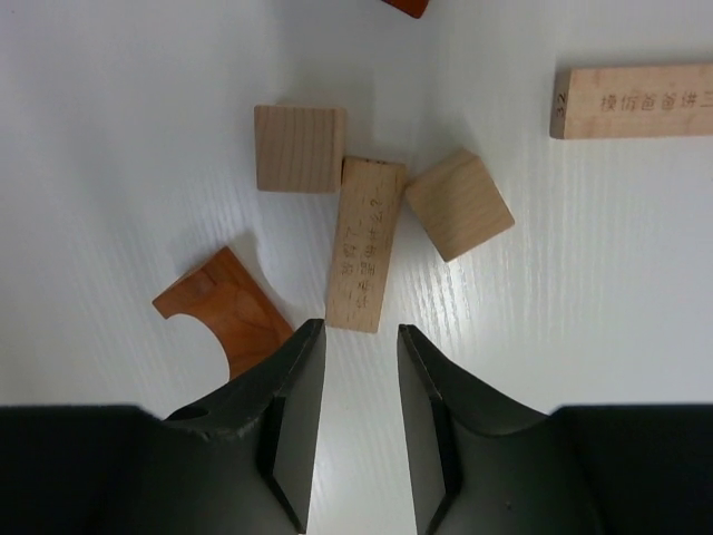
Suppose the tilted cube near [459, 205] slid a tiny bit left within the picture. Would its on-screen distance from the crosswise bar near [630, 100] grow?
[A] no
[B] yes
[B]
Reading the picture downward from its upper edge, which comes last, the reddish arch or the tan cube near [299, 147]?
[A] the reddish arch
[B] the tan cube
[A]
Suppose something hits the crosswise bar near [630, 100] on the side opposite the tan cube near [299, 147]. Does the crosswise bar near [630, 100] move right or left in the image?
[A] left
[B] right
[A]
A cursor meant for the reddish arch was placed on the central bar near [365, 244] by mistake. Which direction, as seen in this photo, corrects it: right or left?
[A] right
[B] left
[B]
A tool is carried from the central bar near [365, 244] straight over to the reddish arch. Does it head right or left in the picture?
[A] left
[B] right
[A]
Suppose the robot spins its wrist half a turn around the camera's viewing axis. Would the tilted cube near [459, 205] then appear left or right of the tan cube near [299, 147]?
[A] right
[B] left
[B]
